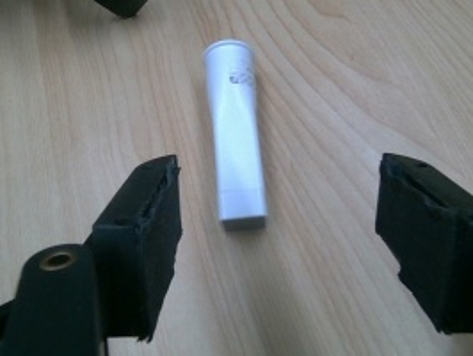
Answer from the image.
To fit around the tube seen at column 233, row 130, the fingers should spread 1.9 centimeters.
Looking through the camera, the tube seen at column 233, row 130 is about 16.8 centimeters away.
